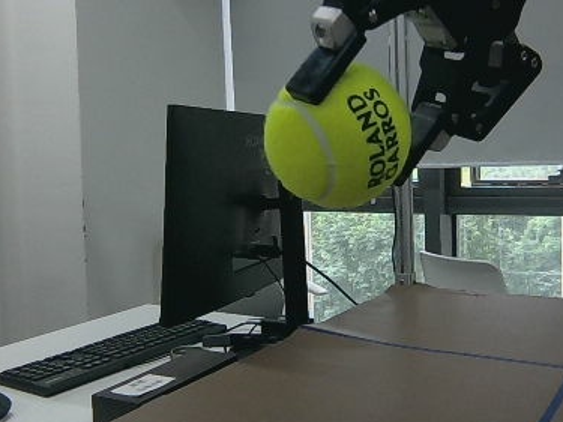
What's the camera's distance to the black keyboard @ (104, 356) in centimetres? 128.0
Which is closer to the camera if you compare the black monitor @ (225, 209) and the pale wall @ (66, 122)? black monitor
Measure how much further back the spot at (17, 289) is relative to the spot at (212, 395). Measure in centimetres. 165.6
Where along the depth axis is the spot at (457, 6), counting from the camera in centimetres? 31.2
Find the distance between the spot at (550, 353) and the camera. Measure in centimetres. 91.8
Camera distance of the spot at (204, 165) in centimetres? 105.9
